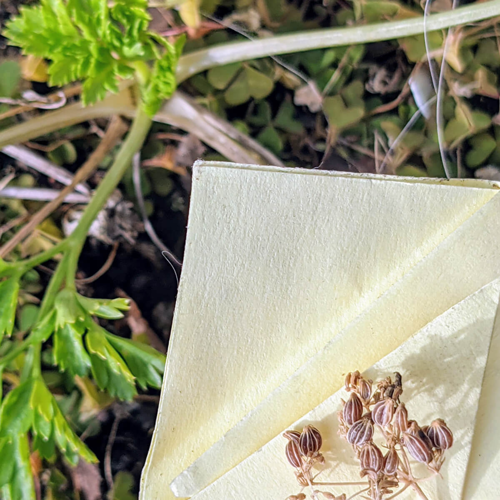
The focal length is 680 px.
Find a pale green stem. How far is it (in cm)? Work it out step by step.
Pixel: (106, 190)
Edges: (66, 285), (145, 114)
Size in the image = √((145 − 66)² + (285 − 114)²) = 188 px
Actual size ≈ 2.0 cm
Distance from the camera = focal length × actual size / size in the image = 680 × 2.0 / 188 = 7.2 cm
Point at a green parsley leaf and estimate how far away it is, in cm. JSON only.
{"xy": [54, 427], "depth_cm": 6.5}
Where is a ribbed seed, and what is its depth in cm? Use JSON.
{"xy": [352, 409], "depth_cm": 5.0}
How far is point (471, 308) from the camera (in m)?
0.052
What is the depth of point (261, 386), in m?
0.056
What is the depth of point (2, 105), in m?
0.074
